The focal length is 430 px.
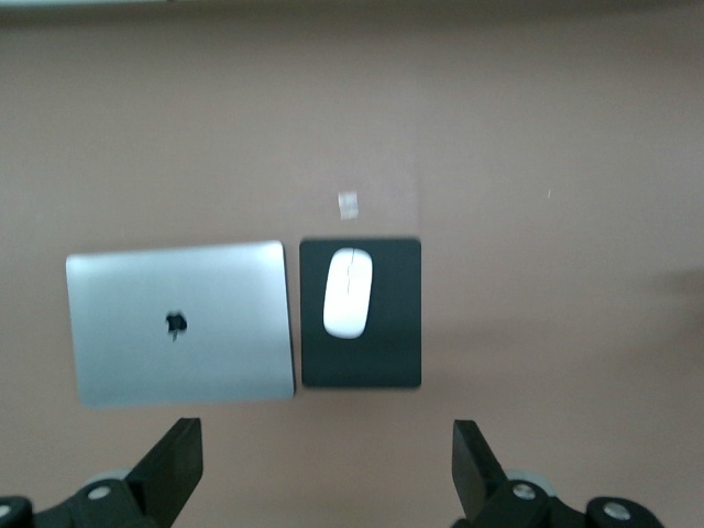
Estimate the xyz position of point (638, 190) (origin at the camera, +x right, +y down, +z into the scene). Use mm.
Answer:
(369, -102, 551)

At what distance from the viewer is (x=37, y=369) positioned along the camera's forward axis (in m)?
0.600

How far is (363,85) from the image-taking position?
1.831ft

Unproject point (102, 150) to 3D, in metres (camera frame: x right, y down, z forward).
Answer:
(-0.345, -0.162, 0.578)

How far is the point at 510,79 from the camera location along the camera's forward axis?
1.804 ft

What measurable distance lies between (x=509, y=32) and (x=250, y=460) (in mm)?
673

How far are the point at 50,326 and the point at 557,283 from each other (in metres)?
0.701

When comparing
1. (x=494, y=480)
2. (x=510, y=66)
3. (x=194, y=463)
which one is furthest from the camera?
(x=510, y=66)

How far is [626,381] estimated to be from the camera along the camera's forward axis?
56.7 cm

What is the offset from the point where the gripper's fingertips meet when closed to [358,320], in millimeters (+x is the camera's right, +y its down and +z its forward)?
(14, 8, 412)

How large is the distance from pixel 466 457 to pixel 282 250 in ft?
1.528

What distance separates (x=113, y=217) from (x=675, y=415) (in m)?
0.808

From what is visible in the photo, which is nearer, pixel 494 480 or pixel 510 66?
pixel 494 480

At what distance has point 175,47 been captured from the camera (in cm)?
56.6

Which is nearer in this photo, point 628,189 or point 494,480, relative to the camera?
point 494,480

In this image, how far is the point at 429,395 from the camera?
0.579 meters

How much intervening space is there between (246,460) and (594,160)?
0.621m

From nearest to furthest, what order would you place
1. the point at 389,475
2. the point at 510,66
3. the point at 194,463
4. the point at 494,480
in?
the point at 494,480
the point at 194,463
the point at 510,66
the point at 389,475

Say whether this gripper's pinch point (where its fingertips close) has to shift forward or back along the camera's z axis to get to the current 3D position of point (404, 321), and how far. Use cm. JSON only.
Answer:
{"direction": "forward", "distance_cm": 41.0}

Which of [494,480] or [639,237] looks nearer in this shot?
[494,480]

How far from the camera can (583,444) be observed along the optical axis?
57.4 cm

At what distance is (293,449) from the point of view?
0.591 meters

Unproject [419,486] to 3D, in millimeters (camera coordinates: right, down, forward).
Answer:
(89, 302, 587)

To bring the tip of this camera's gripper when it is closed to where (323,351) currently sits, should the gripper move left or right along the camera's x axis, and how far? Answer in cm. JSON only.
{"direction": "left", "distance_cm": 3.3}

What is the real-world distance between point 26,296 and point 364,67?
564 mm

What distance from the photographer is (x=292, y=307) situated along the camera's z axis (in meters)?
0.579

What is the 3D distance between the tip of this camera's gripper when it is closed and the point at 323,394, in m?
0.436
